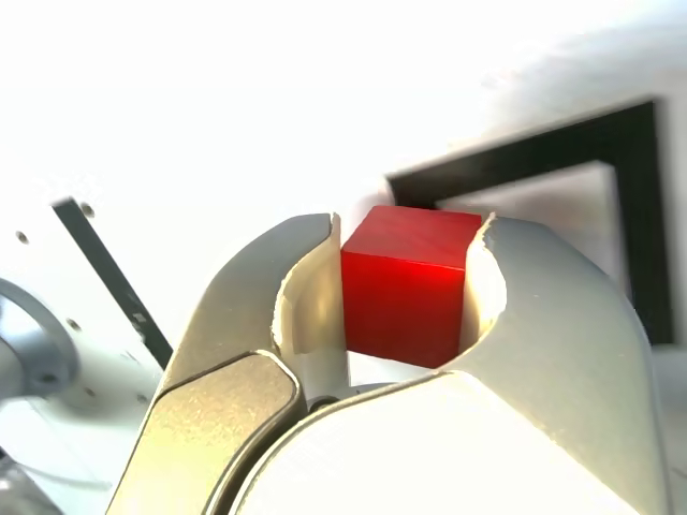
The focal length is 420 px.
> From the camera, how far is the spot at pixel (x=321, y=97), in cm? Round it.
17 centimetres.
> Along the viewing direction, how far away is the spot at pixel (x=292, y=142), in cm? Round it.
18 centimetres.
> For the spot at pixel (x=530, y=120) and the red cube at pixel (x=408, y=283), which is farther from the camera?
The spot at pixel (x=530, y=120).
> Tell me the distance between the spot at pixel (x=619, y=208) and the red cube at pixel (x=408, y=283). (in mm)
97 millimetres.
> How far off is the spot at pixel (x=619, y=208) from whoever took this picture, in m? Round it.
0.16 metres.
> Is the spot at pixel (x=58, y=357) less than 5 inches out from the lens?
No.
